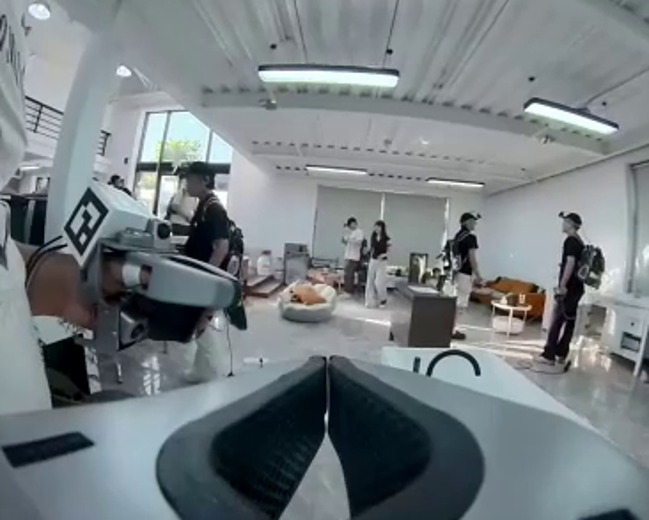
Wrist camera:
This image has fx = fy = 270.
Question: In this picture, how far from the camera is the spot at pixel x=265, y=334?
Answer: It's roughly 3.251 metres from the lens.

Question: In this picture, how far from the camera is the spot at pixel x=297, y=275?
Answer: It's roughly 5.935 metres from the lens.

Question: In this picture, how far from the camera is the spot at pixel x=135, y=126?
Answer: It's roughly 5.394 metres from the lens.

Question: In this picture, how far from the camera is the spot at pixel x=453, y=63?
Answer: It's roughly 1.917 metres from the lens.

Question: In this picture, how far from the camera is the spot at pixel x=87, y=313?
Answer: It's roughly 0.213 metres from the lens.

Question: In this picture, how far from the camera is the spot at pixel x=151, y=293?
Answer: It's roughly 0.221 metres from the lens.

